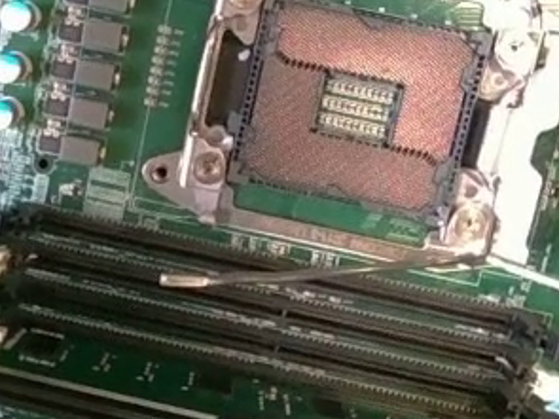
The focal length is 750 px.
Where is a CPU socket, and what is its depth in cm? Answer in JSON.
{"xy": [360, 107], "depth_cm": 19.8}
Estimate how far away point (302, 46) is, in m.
0.196
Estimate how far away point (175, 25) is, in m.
0.200
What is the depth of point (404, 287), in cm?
20.2
